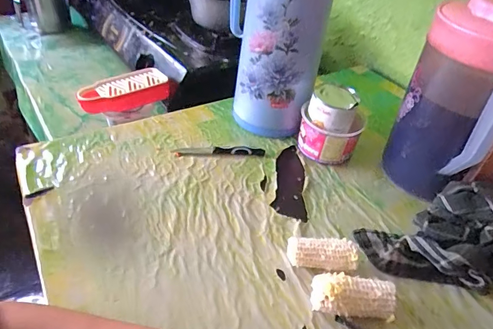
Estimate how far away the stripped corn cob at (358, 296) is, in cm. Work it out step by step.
Opposite edges: (311, 288), (396, 304)
True size parallel to the image plane: about 9.5 cm
Size in pixels = sqrt((396 - 311)^2 + (304 - 288)^2) = 86 px
Focal length: about 380 px
Distance = focal length * true size / size in pixels = 380 * 9.5 / 86 = 42.0 cm
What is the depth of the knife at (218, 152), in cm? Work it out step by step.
Opposite edges: (173, 151), (265, 151)
True size parallel to the image plane: about 15.4 cm
Size in pixels = 265 - 173 = 92 px
Distance = focal length * true size / size in pixels = 380 * 15.4 / 92 = 63.6 cm
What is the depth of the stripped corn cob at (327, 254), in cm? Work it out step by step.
Opposite edges: (286, 253), (359, 255)
True size parallel to the image plane: about 8.8 cm
Size in pixels = sqrt((359 - 286)^2 + (255 - 253)^2) = 73 px
Distance = focal length * true size / size in pixels = 380 * 8.8 / 73 = 45.8 cm
